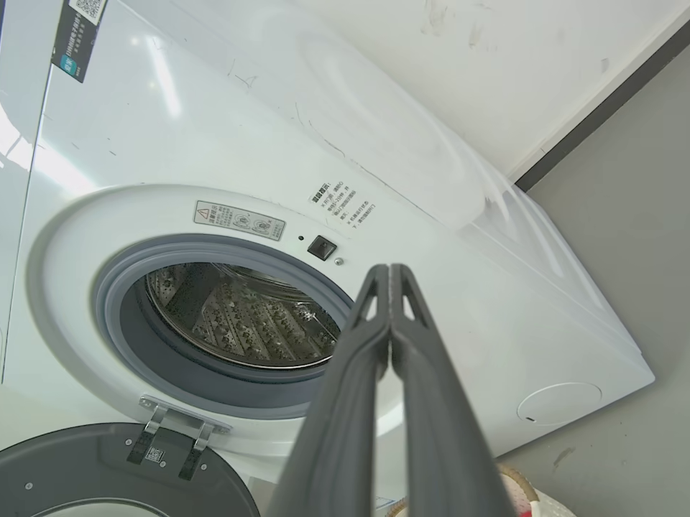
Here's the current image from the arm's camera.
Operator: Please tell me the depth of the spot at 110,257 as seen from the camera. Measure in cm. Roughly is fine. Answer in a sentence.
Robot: In this image, the depth of the spot at 110,257 is roughly 40 cm.
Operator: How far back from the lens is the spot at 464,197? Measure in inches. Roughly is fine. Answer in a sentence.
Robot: The depth of the spot at 464,197 is 17 in.
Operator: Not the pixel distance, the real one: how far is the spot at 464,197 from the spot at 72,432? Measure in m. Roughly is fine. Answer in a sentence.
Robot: The real-world distance between the spot at 464,197 and the spot at 72,432 is approximately 0.61 m.
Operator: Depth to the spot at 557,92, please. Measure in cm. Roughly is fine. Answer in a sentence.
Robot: The estimated depth of the spot at 557,92 from the camera is 75 cm.
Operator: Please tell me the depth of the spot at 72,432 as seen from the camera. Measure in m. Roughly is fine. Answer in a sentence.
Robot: The estimated depth of the spot at 72,432 from the camera is 0.51 m.
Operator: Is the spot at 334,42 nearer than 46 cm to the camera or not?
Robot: no
